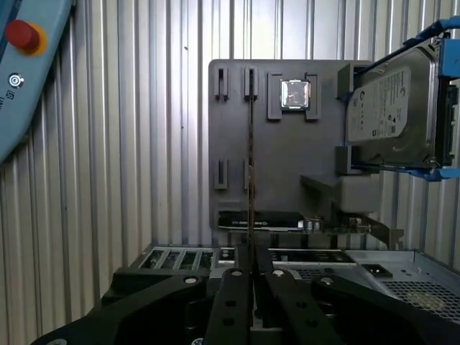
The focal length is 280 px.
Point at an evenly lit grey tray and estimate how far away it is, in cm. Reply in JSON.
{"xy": [287, 165], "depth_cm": 35.6}
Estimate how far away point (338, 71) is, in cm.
34.3
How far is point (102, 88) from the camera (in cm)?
35.4
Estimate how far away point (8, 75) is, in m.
0.319
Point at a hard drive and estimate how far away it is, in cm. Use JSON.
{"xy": [392, 108], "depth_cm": 25.4}
